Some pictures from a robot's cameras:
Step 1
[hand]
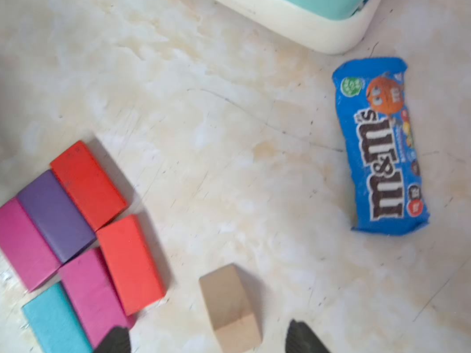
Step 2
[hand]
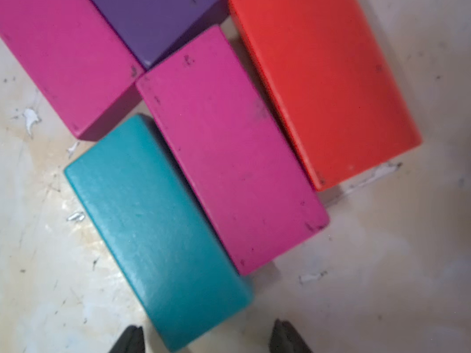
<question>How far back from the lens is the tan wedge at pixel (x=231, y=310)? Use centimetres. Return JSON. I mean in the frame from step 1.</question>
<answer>{"value_cm": 20.3}</answer>
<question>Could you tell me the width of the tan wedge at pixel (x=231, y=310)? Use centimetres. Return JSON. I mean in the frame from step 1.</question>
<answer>{"value_cm": 3.2}</answer>
